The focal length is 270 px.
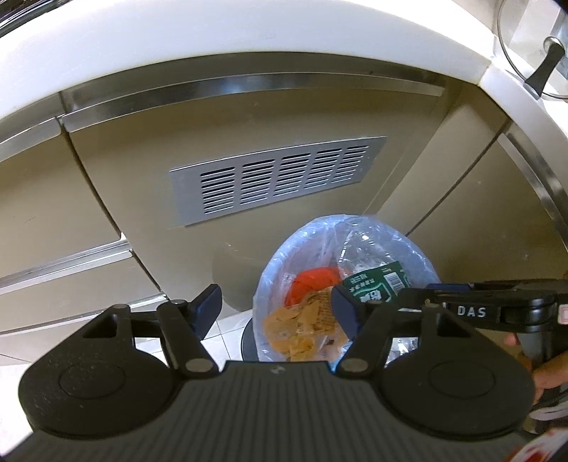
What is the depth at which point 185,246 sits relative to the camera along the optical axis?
0.968ft

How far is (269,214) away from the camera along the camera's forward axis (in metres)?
0.314

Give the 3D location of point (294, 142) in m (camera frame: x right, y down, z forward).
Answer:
(0.015, -0.072, 0.225)

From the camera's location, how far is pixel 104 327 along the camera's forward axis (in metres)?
0.076

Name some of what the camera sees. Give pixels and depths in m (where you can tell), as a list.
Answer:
- crumpled brown paper bag [302, 327]: 0.238 m
- clear blue plastic bag [422, 259]
- glass pot lid [533, 53]
- silver vent grille [277, 178]: 0.259 m
- green label [376, 284]

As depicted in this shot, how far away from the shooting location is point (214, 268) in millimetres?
378

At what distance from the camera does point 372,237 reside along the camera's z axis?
33.7cm

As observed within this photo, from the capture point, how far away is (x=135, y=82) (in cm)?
11.3

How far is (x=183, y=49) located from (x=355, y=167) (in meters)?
0.242

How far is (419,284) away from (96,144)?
38.7cm

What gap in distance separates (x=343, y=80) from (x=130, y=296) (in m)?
0.392

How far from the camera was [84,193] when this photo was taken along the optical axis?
0.164 metres

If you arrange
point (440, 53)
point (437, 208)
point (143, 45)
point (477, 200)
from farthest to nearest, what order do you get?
point (437, 208), point (477, 200), point (440, 53), point (143, 45)

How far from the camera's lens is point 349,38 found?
4.94 inches

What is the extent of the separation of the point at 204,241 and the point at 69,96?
22.8 centimetres

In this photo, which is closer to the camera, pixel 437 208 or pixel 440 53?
pixel 440 53

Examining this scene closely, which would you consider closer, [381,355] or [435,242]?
[381,355]

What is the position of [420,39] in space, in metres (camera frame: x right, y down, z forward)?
(0.104, -0.134, 0.136)
